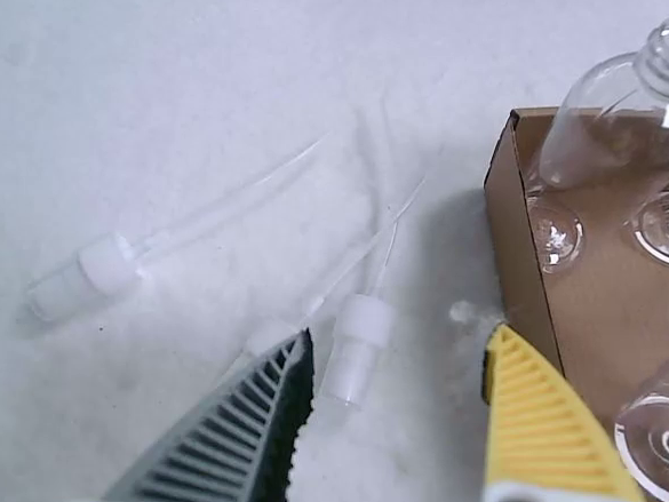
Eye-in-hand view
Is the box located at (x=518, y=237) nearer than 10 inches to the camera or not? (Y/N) Y
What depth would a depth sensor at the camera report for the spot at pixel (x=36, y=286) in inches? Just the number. 8.0
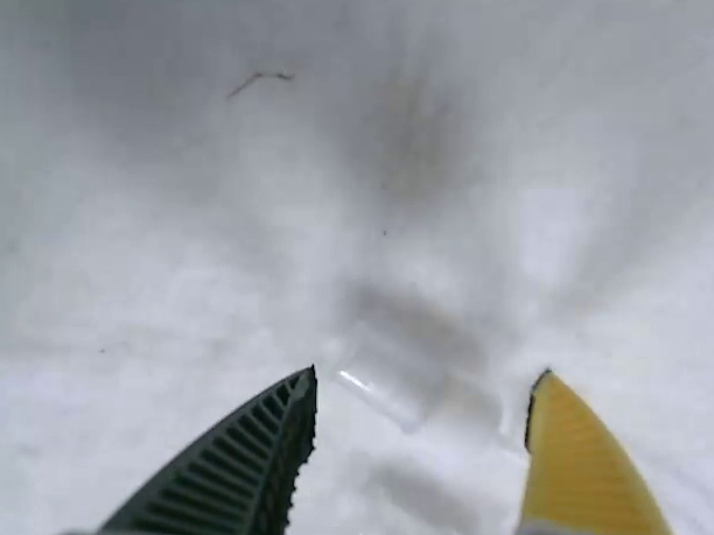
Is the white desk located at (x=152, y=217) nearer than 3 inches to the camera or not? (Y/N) N
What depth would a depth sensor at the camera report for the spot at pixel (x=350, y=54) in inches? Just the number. 4.4
